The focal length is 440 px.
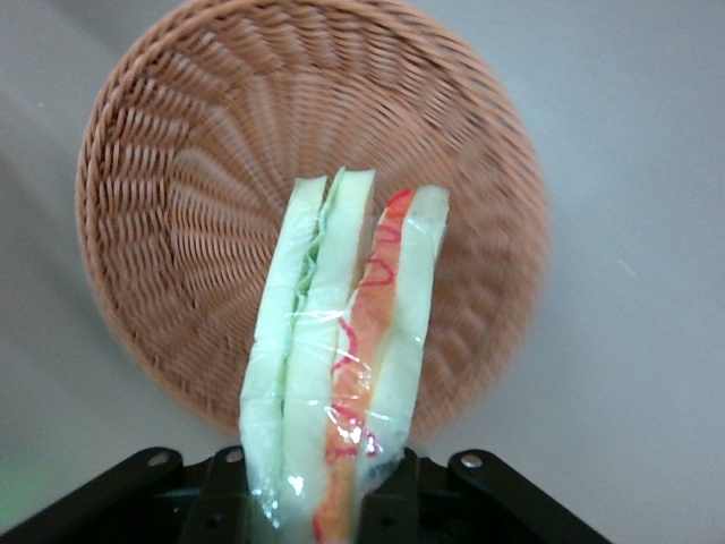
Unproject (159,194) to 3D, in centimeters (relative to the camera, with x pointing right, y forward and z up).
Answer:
(-14.8, 31.4, 6.0)

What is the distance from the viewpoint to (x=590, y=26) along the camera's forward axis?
0.257 metres

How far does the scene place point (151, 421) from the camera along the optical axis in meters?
0.390

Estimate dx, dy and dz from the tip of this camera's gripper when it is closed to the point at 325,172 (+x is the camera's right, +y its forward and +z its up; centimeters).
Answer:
(-1.4, 12.7, 12.2)

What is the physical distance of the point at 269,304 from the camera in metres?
0.125

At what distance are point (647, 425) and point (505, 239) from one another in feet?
0.623

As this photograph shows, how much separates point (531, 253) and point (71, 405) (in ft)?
1.358

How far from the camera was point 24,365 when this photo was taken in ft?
1.296

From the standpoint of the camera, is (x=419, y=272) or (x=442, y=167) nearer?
(x=419, y=272)

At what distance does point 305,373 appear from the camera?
11.3 centimetres

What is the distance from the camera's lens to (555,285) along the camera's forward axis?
0.990ft

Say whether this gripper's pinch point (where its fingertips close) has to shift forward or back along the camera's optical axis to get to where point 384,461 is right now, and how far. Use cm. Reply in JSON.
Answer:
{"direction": "back", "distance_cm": 5.7}

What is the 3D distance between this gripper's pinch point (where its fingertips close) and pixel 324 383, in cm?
5.8

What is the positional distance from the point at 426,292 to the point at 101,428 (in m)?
0.402

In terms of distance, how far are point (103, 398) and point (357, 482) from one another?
37.6cm

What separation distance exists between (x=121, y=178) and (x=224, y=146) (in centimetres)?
7.0

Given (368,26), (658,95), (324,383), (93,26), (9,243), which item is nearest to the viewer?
(324,383)

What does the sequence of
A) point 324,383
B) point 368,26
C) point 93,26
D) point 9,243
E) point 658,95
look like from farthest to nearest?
point 9,243, point 93,26, point 658,95, point 368,26, point 324,383

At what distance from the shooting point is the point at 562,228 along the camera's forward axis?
0.290 meters

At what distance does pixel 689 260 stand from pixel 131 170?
0.371 m

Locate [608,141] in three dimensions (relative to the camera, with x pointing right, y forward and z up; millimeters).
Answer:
(151, 272, 85)

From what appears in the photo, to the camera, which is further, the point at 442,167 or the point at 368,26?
the point at 442,167

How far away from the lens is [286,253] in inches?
5.20

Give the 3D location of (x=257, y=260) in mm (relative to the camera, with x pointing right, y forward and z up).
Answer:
(-78, 317, 13)

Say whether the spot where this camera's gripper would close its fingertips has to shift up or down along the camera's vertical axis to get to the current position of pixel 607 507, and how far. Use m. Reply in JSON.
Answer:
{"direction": "down", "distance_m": 0.128}

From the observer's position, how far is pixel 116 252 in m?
0.300

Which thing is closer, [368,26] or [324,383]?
[324,383]
